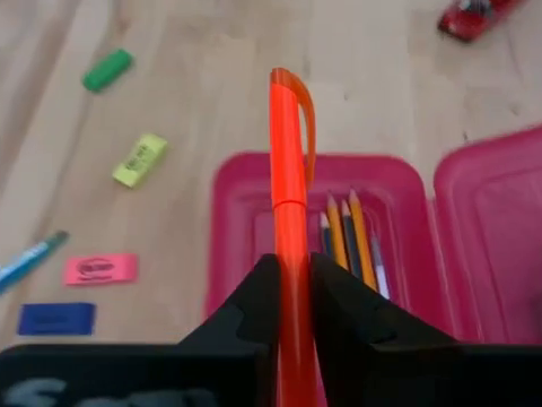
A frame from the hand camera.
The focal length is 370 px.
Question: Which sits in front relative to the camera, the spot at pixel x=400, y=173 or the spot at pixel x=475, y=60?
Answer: spot at pixel x=400, y=173

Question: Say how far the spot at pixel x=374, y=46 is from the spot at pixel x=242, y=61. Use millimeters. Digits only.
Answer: 122

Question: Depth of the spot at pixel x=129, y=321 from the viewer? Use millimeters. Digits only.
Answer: 243

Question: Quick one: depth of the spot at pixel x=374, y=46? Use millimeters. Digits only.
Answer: 339

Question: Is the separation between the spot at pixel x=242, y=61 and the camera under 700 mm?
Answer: yes

